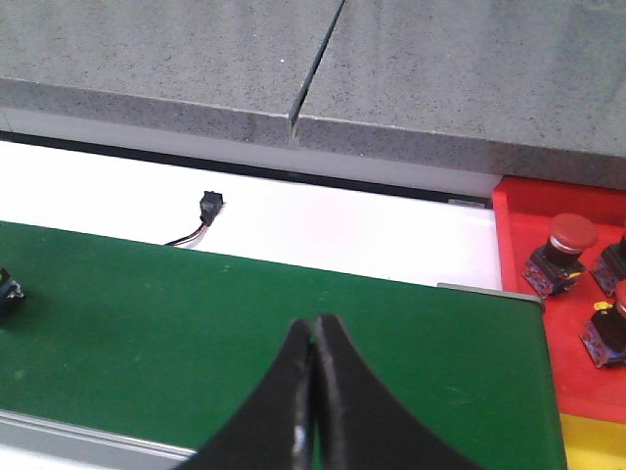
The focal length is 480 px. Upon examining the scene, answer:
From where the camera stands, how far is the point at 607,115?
48.8 centimetres

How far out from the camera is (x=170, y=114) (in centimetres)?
51.1

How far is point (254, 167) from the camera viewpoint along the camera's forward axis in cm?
57.0

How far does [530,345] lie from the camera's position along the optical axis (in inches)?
13.25

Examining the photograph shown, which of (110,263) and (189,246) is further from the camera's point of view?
(189,246)

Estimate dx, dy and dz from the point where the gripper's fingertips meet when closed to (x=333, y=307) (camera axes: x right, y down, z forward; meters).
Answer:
(0.014, 0.030, 0.238)

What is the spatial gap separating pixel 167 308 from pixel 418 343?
0.595 ft

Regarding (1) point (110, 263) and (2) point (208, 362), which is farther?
(1) point (110, 263)

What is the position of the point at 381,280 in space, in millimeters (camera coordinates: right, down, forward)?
(56, 44, 371)

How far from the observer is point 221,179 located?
558 millimetres

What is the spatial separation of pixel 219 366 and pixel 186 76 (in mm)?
338

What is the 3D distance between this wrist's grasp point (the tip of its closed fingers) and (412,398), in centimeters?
21.8

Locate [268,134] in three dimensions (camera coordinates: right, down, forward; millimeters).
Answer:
(-43, -93, 503)

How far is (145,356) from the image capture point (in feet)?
1.073

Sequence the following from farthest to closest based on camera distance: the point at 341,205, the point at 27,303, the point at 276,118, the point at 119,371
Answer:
the point at 341,205 → the point at 276,118 → the point at 27,303 → the point at 119,371

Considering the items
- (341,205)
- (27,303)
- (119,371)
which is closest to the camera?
(119,371)

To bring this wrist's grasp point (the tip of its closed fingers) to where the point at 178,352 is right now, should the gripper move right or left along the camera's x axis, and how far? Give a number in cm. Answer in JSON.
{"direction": "left", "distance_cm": 9.3}

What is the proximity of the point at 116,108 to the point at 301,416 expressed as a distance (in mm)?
515

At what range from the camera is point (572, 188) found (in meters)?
0.481

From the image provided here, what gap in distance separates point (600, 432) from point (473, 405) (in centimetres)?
11.1

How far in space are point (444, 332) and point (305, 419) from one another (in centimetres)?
28.7

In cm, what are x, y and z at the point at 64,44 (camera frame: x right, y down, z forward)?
(-29.3, -21.4, 58.0)

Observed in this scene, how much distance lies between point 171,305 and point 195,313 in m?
0.019

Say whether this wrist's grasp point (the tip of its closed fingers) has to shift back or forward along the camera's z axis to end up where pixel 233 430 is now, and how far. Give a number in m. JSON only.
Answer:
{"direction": "back", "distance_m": 0.046}

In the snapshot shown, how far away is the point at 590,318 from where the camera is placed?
1.401 ft

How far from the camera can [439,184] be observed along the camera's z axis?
1.730ft

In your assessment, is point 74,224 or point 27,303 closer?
point 27,303
